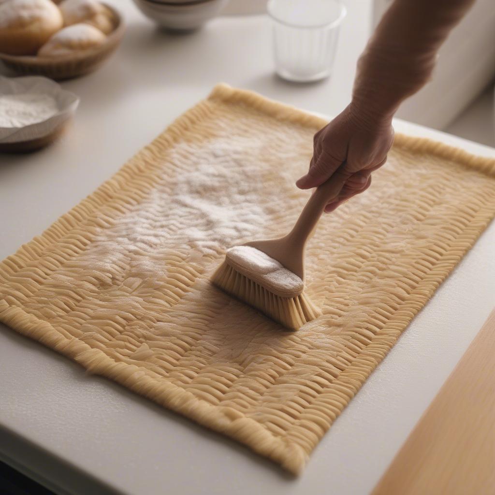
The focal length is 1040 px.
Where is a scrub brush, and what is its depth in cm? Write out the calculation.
Position in the image: (279, 267)
Opposite edges: (252, 305), (338, 171)
Apparent size = sqrt((338 - 252)^2 + (305 - 171)^2) = 159 px
Physical size ≈ 17.2 cm
Distance from the camera = focal length * physical size / apparent size = 1040 * 17.2 / 159 = 112.5 cm
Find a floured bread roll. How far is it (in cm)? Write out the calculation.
Position in the image: (72, 41)
Opposite edges: (38, 51), (102, 33)
Apparent size = sqrt((102 - 38)^2 + (51 - 33)^2) = 66 px
Physical size ≈ 9.4 cm
Distance from the camera = focal length * physical size / apparent size = 1040 * 9.4 / 66 = 148.1 cm
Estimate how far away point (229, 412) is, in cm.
103.2
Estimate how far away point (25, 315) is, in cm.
112.7
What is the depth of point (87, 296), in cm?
115.4
